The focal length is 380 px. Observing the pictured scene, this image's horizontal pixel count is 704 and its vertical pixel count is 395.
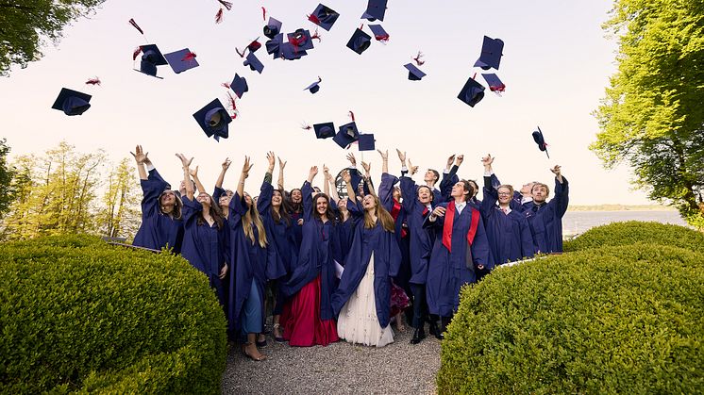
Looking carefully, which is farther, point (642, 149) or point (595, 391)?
point (642, 149)

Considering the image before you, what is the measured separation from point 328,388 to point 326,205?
8.68 feet

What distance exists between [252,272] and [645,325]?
427 centimetres

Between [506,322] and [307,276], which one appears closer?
[506,322]

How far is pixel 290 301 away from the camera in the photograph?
5957mm

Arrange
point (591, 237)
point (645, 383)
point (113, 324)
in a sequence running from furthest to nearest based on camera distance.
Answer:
point (591, 237)
point (113, 324)
point (645, 383)

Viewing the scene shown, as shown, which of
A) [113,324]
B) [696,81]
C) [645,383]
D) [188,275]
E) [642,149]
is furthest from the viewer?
[642,149]

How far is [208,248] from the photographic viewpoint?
5043mm

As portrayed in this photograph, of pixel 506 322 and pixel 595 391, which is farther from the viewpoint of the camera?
pixel 506 322

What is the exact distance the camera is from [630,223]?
7.14 meters

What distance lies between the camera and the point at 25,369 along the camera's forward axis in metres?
2.13

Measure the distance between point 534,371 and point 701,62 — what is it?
71.2 ft

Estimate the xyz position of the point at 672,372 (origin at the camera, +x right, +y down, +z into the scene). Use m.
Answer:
(1.74, 0.95, 2.06)

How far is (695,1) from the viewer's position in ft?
51.9

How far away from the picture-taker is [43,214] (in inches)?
818

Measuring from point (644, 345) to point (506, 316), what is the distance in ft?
2.62

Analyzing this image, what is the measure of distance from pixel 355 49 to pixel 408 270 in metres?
4.65

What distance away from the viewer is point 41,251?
299 centimetres

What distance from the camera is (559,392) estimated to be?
2.27m

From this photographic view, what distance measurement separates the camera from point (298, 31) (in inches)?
305

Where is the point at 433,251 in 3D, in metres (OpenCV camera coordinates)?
(1.20, 0.79, 5.59)

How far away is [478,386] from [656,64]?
71.2 feet

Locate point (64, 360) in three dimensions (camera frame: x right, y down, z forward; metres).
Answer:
(-1.72, 0.98, 2.27)
